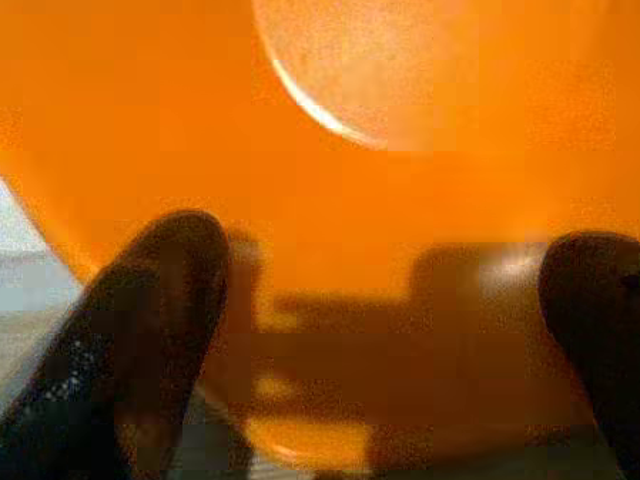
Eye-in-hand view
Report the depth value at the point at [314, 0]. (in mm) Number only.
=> 133
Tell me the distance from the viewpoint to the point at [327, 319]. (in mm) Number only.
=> 107
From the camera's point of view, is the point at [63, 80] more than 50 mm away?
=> Yes
